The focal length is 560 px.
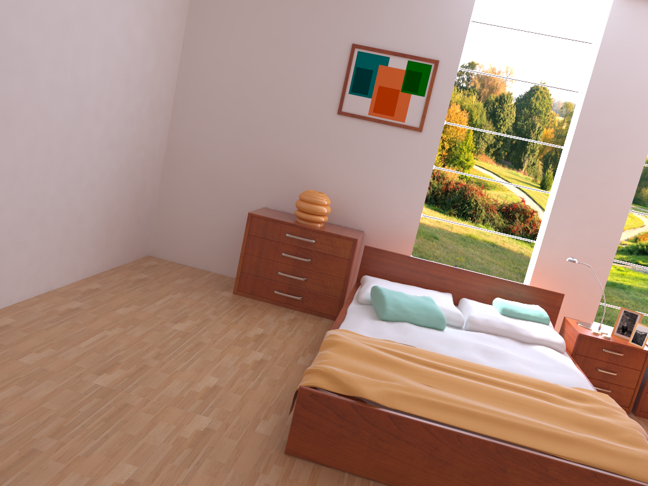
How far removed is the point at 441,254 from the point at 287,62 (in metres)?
3.01

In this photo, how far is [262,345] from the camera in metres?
3.32

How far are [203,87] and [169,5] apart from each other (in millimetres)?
623

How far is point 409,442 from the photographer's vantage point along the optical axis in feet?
7.10

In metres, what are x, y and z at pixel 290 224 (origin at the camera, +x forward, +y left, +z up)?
(3.98, 0.24, 0.13)

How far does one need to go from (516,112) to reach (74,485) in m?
5.47

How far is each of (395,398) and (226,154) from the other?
108 inches

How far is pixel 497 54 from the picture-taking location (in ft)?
19.4

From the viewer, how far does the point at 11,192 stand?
2.89 meters

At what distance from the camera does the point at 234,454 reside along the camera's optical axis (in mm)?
2189

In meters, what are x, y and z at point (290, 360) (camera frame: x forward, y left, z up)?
(3.19, 0.19, -0.67)

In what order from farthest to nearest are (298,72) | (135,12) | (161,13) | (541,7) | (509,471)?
(541,7) → (298,72) → (161,13) → (135,12) → (509,471)

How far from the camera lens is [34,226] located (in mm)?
3137

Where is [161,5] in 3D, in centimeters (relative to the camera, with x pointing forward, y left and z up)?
(389, 113, 165)

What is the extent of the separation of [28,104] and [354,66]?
2.24m

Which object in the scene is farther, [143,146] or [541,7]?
[541,7]

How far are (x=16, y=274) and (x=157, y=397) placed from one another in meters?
1.24

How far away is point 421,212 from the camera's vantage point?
4220 mm

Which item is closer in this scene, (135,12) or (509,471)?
(509,471)

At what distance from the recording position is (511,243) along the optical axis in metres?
6.16

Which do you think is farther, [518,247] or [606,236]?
[518,247]

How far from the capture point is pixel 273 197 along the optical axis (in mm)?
4402

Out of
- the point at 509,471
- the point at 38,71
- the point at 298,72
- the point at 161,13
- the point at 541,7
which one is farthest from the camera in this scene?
the point at 541,7
